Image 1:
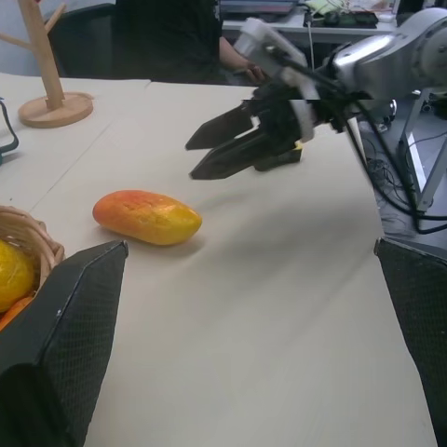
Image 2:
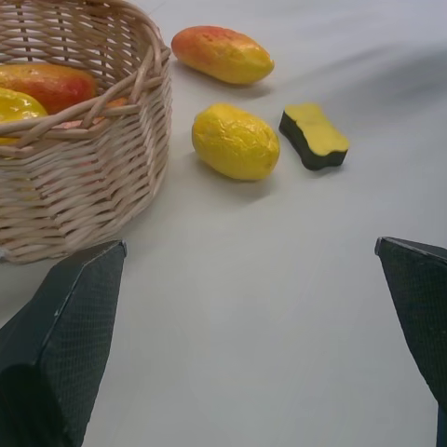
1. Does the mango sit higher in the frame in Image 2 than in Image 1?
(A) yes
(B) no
A
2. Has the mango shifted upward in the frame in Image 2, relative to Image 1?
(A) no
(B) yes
B
